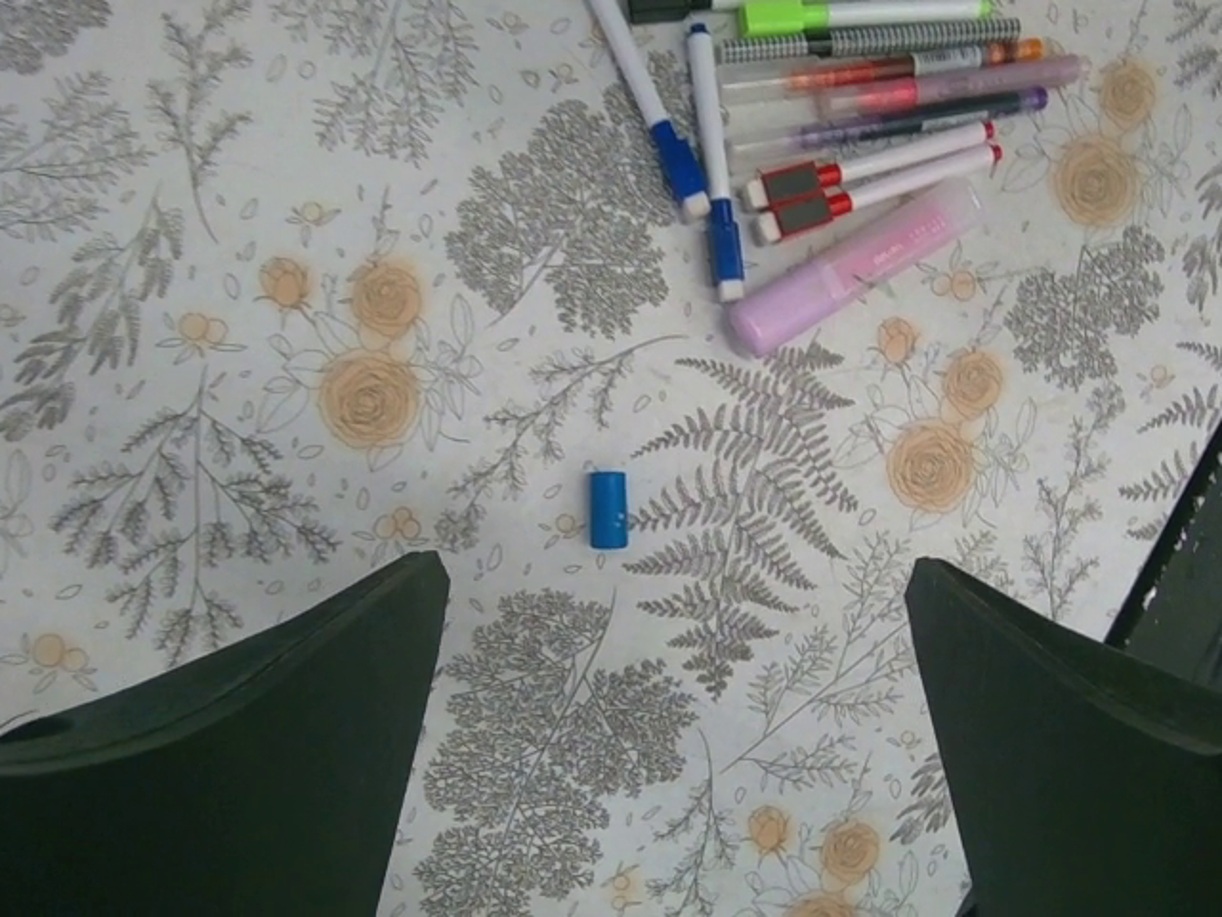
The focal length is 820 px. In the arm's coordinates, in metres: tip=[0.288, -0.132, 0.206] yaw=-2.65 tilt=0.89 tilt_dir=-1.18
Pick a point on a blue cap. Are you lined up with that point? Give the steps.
Blue cap: at (606, 526)
Where the gripper would land if it went straight down: (628, 518)
Gap right in the image ~ -0.009 m
Gap up in the image ~ -0.003 m
Image right, in the arm's axes = (cos(yaw), sin(yaw)) = (cos(-2.65), sin(-2.65)) = (-0.882, -0.472)
Image up, in the arm's axes = (-sin(yaw), cos(yaw)) = (0.472, -0.882)
Move = gap right * image right + gap up * image up = -0.009 * (-0.882, -0.472) + (-0.003) * (0.472, -0.882) = (0.007, 0.007) m
Target = tip + move = (0.288, -0.132) + (0.007, 0.007) = (0.295, -0.125) m
Length of the move = sqrt(0.007**2 + 0.007**2) = 0.010 m
Lined up (within 0.02 m)? 0.010 < 0.02, so yes
